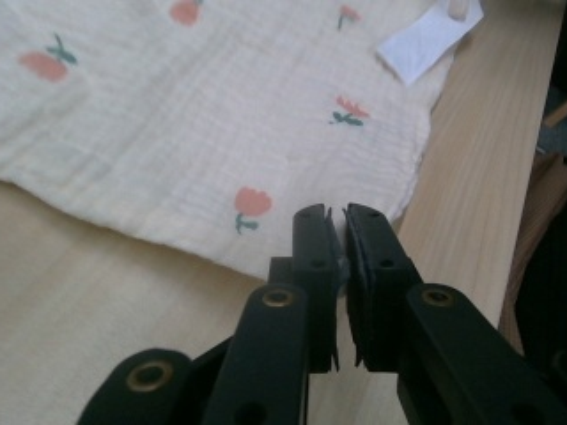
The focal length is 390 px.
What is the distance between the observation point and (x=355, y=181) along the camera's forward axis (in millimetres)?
169

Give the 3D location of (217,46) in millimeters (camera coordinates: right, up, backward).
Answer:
(-32, 81, -190)

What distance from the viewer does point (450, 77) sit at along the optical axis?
0.227 metres

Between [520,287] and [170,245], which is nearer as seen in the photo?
[170,245]

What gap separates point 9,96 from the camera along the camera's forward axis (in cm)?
15.0

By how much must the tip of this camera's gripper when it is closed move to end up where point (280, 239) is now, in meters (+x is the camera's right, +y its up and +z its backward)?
(-0.015, -0.003, -0.035)

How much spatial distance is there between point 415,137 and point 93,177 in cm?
14.8

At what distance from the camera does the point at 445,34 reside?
235 millimetres

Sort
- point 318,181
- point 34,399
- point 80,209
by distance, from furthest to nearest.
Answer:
point 318,181
point 80,209
point 34,399

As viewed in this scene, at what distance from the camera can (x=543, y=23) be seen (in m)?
0.292

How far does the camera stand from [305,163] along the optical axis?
0.169 meters

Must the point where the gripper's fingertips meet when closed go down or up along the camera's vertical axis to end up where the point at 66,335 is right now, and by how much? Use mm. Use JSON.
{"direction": "down", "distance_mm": 29}

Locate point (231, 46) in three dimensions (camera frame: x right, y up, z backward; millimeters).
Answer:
(-26, 83, -192)

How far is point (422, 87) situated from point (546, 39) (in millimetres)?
151

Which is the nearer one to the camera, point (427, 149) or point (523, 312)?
point (427, 149)

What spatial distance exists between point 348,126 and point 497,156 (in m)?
0.087

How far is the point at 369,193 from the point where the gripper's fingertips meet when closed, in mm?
61

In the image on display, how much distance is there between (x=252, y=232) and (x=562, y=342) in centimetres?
20.2

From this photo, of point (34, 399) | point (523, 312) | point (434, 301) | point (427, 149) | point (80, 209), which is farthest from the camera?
point (523, 312)

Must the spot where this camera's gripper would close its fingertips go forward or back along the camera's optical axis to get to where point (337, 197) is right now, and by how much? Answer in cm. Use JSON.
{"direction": "forward", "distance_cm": 5.0}

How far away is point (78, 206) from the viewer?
13.6cm

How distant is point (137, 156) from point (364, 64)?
13.1cm

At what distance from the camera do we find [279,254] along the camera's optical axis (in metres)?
0.145

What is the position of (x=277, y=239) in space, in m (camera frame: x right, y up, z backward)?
(-0.002, -0.011, -0.148)

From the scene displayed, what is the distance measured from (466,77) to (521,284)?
14.2 cm

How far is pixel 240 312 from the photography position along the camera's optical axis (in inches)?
5.21

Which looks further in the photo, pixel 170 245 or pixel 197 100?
pixel 197 100
